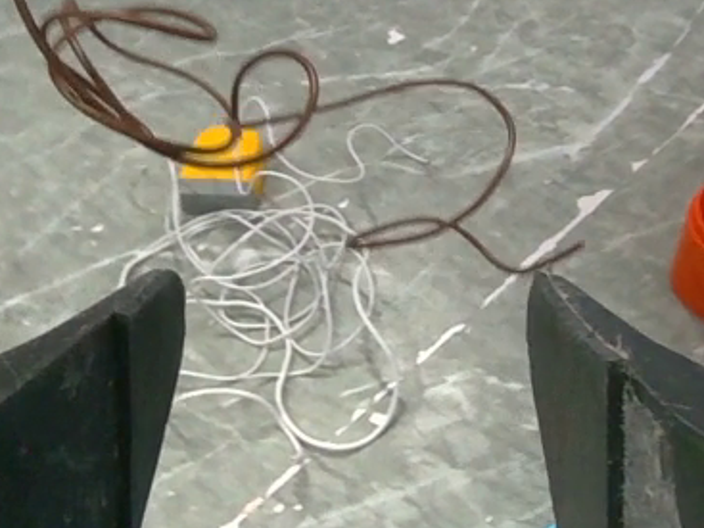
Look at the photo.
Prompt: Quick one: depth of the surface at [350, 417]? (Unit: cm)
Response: 40.3 centimeters

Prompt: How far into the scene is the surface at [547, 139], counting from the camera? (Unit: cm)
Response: 47.3 centimeters

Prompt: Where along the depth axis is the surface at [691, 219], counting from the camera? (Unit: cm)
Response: 36.8 centimeters

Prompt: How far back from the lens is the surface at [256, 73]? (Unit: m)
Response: 0.537 meters

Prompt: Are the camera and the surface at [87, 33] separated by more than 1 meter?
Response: no

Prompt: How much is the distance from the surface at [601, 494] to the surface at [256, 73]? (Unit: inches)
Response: 18.6 inches

